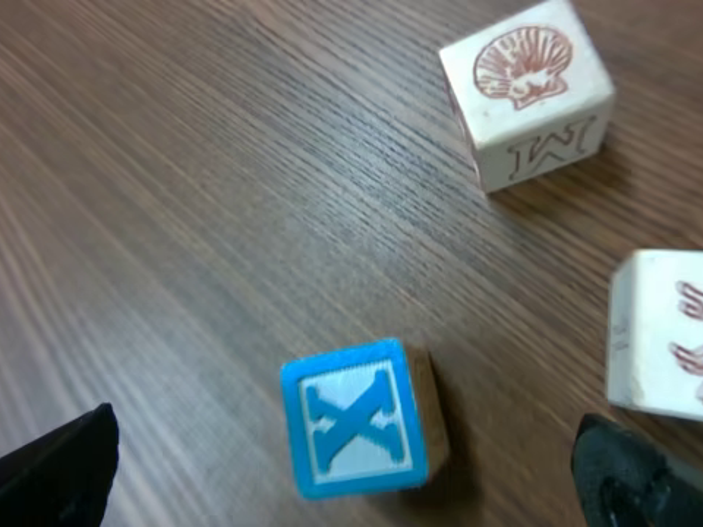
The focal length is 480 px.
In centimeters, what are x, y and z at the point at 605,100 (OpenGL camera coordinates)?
(5.4, 3.4, -10.0)

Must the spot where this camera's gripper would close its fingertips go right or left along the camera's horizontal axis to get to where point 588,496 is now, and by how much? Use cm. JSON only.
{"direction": "right", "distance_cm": 4.6}

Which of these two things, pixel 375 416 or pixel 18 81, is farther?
pixel 18 81

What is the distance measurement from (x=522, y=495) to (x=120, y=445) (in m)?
0.125

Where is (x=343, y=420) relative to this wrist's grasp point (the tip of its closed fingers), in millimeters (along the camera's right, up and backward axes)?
(0, 1, -8)

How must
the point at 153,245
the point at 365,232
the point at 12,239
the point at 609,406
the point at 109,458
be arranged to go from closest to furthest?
the point at 109,458 < the point at 609,406 < the point at 365,232 < the point at 153,245 < the point at 12,239

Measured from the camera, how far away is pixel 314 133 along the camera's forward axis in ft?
0.515

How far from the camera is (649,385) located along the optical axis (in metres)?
0.086

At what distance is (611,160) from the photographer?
12.5 centimetres

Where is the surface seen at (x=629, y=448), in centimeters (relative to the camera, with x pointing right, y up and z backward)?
(4.6, -3.0, -7.8)

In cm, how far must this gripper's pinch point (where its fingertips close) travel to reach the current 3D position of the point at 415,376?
2.1

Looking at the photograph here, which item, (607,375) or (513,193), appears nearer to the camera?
(607,375)

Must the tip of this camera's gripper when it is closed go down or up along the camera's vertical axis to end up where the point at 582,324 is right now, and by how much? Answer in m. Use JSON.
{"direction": "up", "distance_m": 0.020}

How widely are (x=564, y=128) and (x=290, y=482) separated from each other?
11.6cm

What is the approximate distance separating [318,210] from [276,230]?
16 mm

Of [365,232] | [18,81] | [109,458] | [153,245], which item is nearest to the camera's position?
[109,458]

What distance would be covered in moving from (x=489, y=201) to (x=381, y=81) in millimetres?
54

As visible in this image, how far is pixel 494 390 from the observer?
12.2 centimetres

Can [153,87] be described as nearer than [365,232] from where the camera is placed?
No

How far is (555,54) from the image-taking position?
0.104 m

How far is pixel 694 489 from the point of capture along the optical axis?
0.064m

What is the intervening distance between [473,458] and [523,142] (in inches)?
3.08

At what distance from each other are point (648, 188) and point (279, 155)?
0.355 feet

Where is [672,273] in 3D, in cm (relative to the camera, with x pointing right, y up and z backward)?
(6.0, -0.2, -8.9)

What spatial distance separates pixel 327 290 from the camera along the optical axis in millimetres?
143

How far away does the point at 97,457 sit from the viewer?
86 mm

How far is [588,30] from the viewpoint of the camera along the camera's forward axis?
0.135m
